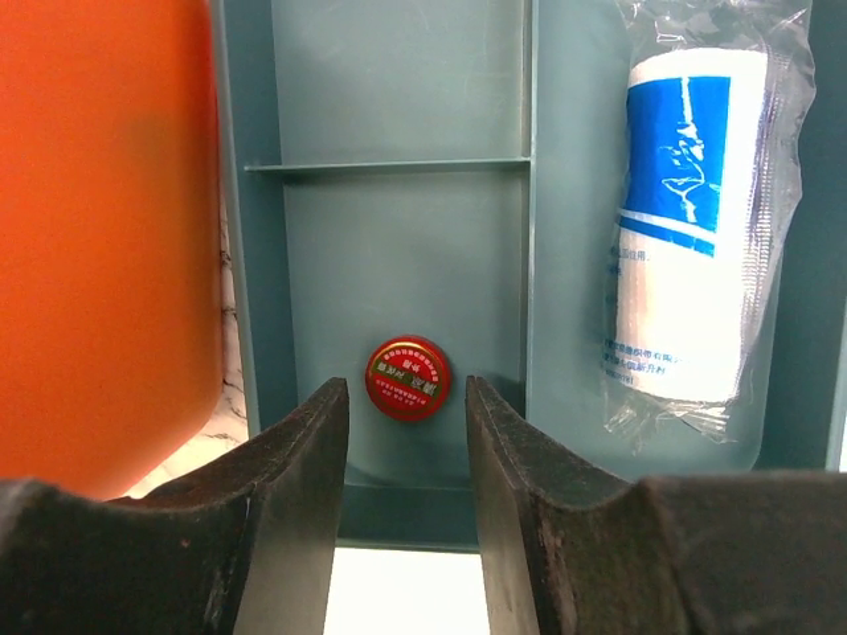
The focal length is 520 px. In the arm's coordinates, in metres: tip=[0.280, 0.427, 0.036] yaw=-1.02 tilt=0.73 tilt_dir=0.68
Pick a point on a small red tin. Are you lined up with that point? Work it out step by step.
Small red tin: at (409, 372)
Going straight down, the gripper lands at: (410, 379)
Error right in the picture ~ -0.001 m
Error up in the picture ~ 0.003 m
Picture right, in the arm's axes = (cos(yaw), sin(yaw)) = (cos(-1.02), sin(-1.02)) = (0.523, -0.852)
Picture up, in the arm's axes = (-sin(yaw), cos(yaw)) = (0.852, 0.523)
Move = error right * picture right + error up * picture up = -0.001 * (0.523, -0.852) + 0.003 * (0.852, 0.523) = (0.002, 0.002) m
Target = tip + move = (0.280, 0.427) + (0.002, 0.002) = (0.282, 0.429) m
Length of the move = sqrt(0.002**2 + 0.002**2) = 0.003 m
Lined up (within 0.02 m)? 0.003 < 0.02, so yes
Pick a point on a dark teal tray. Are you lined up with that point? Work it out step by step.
Dark teal tray: at (399, 238)
Going straight down, the gripper lands at: (410, 379)
Error right in the picture ~ -0.004 m
Error up in the picture ~ 0.042 m
Picture right, in the arm's axes = (cos(yaw), sin(yaw)) = (cos(-1.02), sin(-1.02)) = (0.523, -0.852)
Picture up, in the arm's axes = (-sin(yaw), cos(yaw)) = (0.852, 0.523)
Move = error right * picture right + error up * picture up = -0.004 * (0.523, -0.852) + 0.042 * (0.852, 0.523) = (0.034, 0.025) m
Target = tip + move = (0.280, 0.427) + (0.034, 0.025) = (0.314, 0.452) m
Length of the move = sqrt(0.034**2 + 0.025**2) = 0.042 m
Lined up (within 0.02 m)? 0.042 >= 0.02, so no
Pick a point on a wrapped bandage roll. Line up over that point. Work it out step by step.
Wrapped bandage roll: at (691, 252)
Going straight down, the gripper lands at: (410, 379)
Error right in the picture ~ 0.071 m
Error up in the picture ~ 0.039 m
Picture right, in the arm's axes = (cos(yaw), sin(yaw)) = (cos(-1.02), sin(-1.02)) = (0.523, -0.852)
Picture up, in the arm's axes = (-sin(yaw), cos(yaw)) = (0.852, 0.523)
Move = error right * picture right + error up * picture up = 0.071 * (0.523, -0.852) + 0.039 * (0.852, 0.523) = (0.070, -0.040) m
Target = tip + move = (0.280, 0.427) + (0.070, -0.040) = (0.350, 0.387) m
Length of the move = sqrt(0.070**2 + (-0.040)**2) = 0.081 m
Lined up before the move (within 0.02 m)? 0.081 >= 0.02, so no
